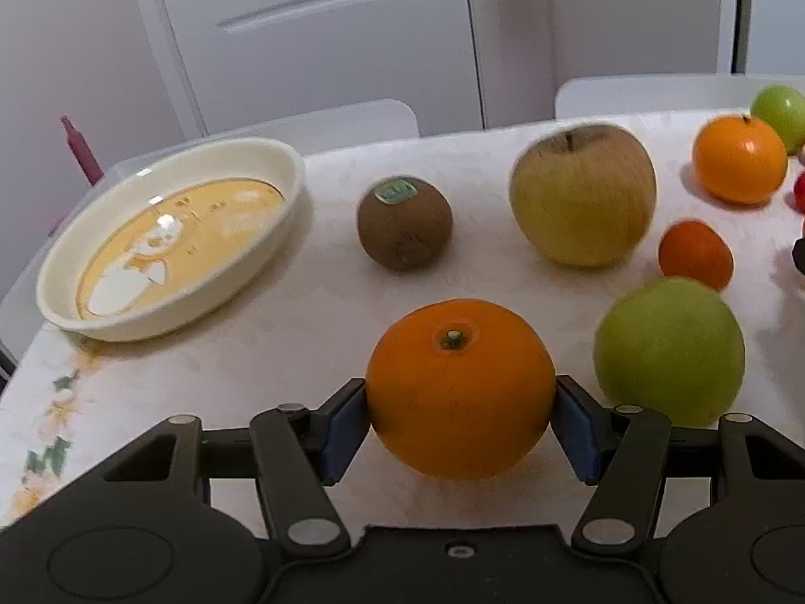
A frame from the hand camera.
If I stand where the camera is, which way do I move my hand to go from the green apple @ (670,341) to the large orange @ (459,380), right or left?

left

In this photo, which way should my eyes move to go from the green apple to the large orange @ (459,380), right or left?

left

